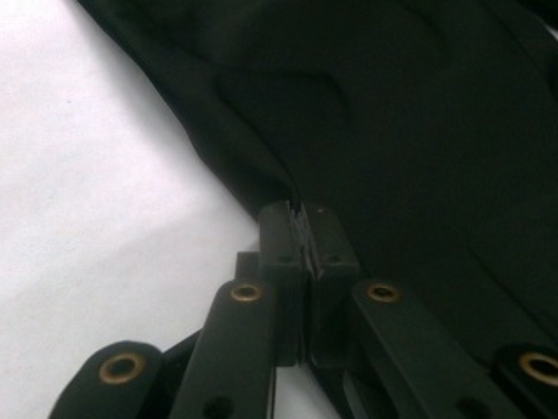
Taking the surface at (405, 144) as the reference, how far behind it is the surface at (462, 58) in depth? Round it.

4 cm

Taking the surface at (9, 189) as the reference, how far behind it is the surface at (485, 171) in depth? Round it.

6 cm

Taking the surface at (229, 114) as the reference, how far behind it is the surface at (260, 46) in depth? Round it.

2 cm

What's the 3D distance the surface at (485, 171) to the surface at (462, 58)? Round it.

6 cm

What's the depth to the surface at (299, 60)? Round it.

14 cm

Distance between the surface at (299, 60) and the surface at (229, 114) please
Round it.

5 cm

